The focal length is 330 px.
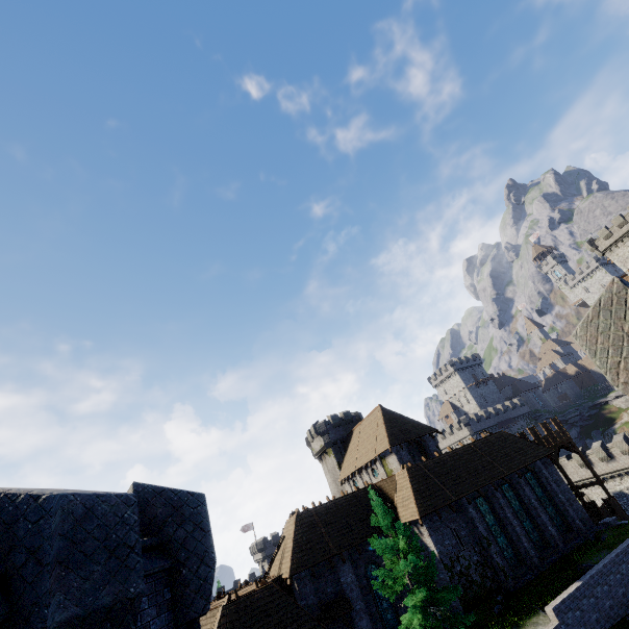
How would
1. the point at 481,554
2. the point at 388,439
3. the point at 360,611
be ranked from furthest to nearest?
the point at 388,439 > the point at 481,554 > the point at 360,611

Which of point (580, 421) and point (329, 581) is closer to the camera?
point (329, 581)

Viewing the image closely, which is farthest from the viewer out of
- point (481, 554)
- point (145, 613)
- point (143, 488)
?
point (481, 554)

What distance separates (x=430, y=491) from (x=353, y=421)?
27676mm

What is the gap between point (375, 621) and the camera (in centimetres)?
2113

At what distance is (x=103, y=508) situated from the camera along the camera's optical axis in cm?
419

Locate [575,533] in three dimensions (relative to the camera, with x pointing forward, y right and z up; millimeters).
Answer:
(25175, 20221, -17029)

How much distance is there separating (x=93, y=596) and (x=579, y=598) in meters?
26.1

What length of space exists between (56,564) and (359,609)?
24871mm

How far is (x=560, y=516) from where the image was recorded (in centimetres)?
2600

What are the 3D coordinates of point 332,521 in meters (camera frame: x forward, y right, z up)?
(24.60, 1.40, -15.49)

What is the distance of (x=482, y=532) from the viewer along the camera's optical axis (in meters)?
23.1

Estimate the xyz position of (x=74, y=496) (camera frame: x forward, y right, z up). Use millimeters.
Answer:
(3882, -2777, -2119)

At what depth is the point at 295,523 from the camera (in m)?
24.3

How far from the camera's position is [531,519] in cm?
2511

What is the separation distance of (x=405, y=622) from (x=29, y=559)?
19279mm

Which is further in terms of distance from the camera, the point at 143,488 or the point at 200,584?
the point at 143,488

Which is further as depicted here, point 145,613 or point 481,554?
point 481,554

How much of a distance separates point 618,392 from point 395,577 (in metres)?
83.2

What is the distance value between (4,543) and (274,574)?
27.1 metres

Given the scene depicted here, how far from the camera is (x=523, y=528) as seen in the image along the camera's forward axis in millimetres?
24394

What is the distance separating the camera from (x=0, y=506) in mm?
3757

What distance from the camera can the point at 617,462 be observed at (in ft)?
136
